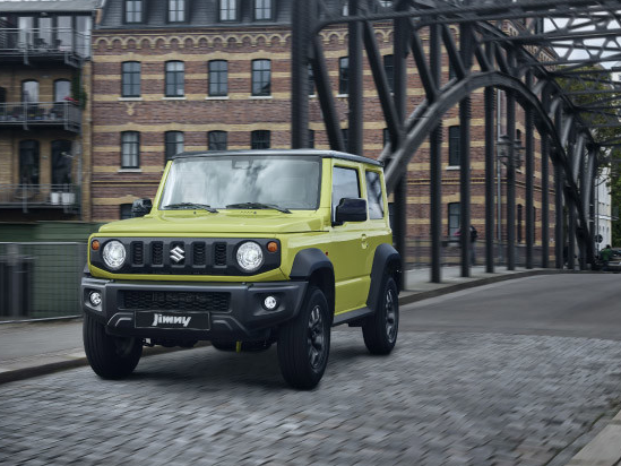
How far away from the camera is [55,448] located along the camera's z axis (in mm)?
5091

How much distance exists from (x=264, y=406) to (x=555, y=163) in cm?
2921

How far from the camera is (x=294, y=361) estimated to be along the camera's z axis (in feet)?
22.6

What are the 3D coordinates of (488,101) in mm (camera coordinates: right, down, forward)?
(4838, -3589, 23579)

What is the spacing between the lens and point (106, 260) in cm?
714

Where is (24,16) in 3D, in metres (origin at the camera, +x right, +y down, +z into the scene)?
(-12.97, -9.83, 39.91)

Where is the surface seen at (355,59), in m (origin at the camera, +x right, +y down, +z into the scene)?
(0.83, -3.18, 15.91)

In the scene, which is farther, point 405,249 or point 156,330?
point 405,249

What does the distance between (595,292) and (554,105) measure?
55.9 feet

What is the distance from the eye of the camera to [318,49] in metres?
14.9

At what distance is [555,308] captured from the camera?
15.0 metres

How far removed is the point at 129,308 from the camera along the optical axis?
697 cm

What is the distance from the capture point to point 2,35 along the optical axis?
38.5 metres

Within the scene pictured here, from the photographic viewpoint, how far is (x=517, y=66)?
88.4 feet

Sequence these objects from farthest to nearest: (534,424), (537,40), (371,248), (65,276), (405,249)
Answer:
(537,40)
(405,249)
(65,276)
(371,248)
(534,424)

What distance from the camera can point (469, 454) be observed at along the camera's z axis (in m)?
5.08

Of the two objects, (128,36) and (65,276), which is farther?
(128,36)

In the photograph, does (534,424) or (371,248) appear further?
(371,248)

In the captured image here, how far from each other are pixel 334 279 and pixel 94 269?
6.65 ft

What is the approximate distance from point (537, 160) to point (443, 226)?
36.8 feet

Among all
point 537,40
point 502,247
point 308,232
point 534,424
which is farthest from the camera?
point 502,247

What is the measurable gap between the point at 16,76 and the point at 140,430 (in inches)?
1427

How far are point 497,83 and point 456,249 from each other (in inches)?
481
